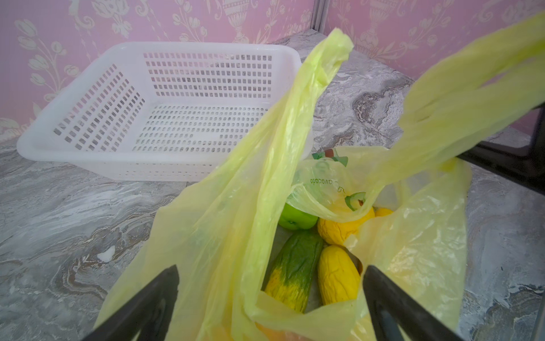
Query: Which one's nearer, the green apple at pixel (294, 219) or the white perforated basket at pixel (176, 47)?
Result: green apple
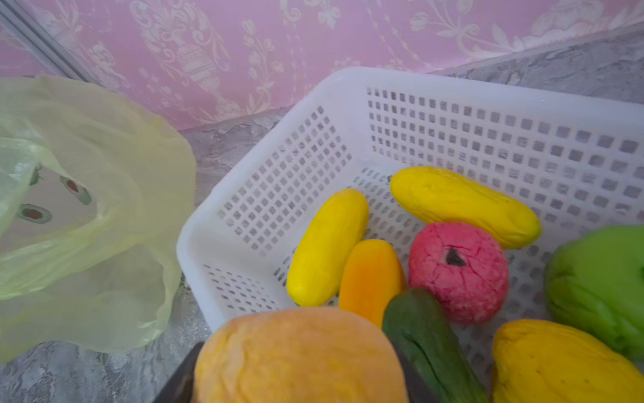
Query: Which one's nearer, the surface at (221, 197) or the surface at (374, 159)?
Result: surface at (221, 197)
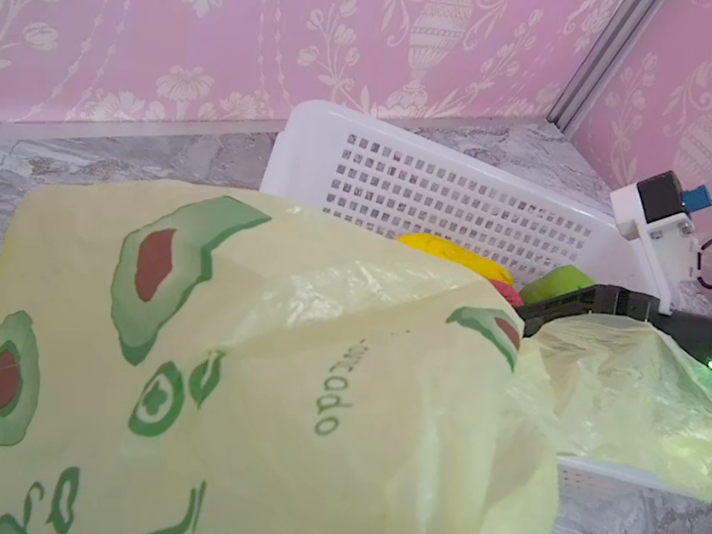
Query: Which one's nearer, the surface at (401, 357) or the surface at (709, 87)?
Result: surface at (401, 357)
